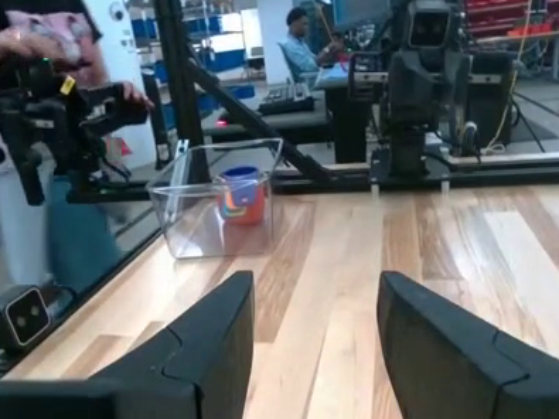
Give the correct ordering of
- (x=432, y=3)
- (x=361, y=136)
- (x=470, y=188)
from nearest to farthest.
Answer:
1. (x=432, y=3)
2. (x=470, y=188)
3. (x=361, y=136)

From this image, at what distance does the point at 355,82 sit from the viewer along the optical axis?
1.837 feet

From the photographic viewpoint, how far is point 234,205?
56.1cm

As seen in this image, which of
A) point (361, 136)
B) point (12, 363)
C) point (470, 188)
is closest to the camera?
point (12, 363)

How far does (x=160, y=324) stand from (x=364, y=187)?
0.43 metres

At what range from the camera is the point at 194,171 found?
78.0cm

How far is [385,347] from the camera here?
0.10 metres

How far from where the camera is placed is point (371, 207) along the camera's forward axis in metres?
0.68

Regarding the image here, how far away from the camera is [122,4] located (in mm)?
4005

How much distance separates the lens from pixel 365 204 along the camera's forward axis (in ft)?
2.29

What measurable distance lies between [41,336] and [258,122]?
18.56 inches

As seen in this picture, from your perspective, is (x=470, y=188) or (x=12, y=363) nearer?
(x=12, y=363)

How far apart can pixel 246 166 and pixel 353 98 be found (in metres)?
0.21

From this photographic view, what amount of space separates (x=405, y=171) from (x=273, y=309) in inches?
15.33

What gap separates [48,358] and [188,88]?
48.8 centimetres

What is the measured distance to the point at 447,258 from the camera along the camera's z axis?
50.9 cm

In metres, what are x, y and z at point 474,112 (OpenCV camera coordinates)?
(0.248, -0.123, 0.585)

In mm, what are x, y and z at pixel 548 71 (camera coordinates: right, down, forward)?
(2616, -1343, 4468)

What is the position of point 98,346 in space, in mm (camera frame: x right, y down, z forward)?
(-171, 129, 428)

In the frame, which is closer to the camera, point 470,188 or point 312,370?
point 312,370

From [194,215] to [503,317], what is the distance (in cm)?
35.2

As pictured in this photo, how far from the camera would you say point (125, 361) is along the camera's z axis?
0.212ft

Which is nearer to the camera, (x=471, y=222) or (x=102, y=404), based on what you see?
(x=102, y=404)
